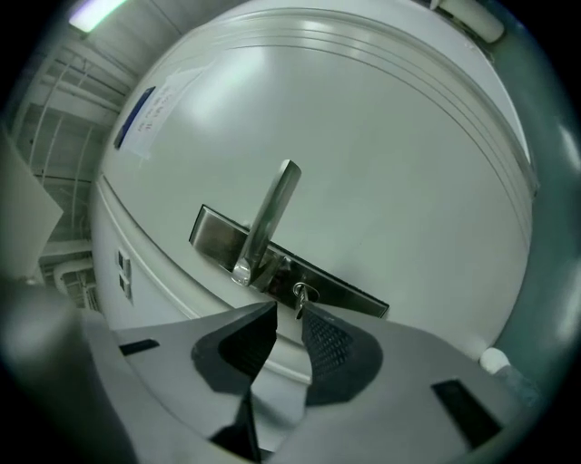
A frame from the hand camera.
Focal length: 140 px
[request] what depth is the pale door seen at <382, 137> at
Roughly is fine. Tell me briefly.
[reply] That's 0.16 metres.
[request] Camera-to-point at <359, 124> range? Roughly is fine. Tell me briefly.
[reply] I'd say 0.16 metres.
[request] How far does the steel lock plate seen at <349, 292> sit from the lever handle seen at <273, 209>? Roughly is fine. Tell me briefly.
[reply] ~0.14 metres
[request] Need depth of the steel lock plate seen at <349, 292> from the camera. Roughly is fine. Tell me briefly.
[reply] It's about 0.17 metres away.
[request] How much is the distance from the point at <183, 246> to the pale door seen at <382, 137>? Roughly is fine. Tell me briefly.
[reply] About 0.37 metres.
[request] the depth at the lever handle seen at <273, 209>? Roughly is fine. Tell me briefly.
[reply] That's 0.12 metres.
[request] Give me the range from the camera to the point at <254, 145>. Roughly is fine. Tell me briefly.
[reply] It's 0.18 metres away.
